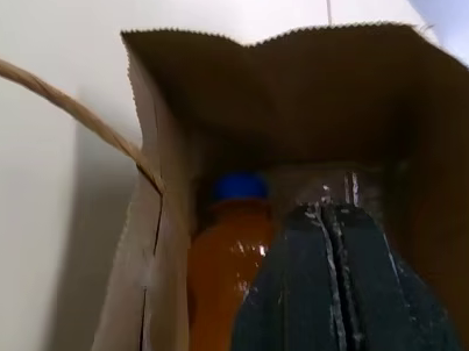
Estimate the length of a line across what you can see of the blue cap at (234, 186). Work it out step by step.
True size ≈ 2.1 cm
Edges: (214, 187), (265, 185)
Size in pixels = √((265 − 214)² + (187 − 185)²) = 51 px
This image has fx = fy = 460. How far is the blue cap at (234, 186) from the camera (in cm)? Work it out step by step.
Depth = focal length × true size / size in pixels = 460 × 2.1 / 51 = 18.9 cm
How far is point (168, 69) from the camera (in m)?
0.147
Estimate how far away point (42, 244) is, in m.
0.179
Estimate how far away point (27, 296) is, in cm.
17.0
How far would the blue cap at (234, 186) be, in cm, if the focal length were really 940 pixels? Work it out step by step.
Depth = focal length × true size / size in pixels = 940 × 2.1 / 51 = 38.7 cm
